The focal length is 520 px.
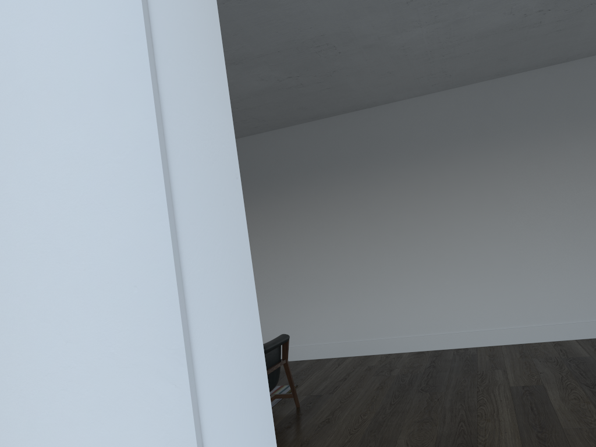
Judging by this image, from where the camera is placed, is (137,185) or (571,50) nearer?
(137,185)

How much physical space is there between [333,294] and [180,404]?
221 inches

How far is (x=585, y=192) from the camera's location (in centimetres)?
599

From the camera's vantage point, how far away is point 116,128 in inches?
59.3

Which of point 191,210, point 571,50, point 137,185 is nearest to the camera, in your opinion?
point 191,210

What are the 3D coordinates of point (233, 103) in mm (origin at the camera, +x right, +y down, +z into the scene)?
(-738, -1361, 5873)

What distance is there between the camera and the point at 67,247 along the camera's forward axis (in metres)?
1.56

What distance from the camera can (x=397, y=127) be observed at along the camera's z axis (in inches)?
264

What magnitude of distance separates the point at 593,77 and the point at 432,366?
150 inches

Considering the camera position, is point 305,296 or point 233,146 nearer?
point 233,146

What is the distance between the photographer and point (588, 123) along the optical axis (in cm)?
599

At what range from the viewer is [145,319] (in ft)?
4.80

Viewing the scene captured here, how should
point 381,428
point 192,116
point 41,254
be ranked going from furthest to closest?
1. point 381,428
2. point 41,254
3. point 192,116

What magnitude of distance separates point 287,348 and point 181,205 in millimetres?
4010

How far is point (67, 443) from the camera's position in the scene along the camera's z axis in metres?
1.54

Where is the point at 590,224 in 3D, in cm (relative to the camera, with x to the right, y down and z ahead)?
(338, 2, 596)

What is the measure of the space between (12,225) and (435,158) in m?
5.65

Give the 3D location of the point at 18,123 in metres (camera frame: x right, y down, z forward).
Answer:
(-0.88, -0.32, 1.63)

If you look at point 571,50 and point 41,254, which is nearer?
point 41,254

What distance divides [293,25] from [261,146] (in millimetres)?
3296

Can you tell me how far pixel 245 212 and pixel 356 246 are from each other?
1684mm

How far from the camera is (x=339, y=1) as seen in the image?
3.84 metres

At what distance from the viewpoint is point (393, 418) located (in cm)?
414
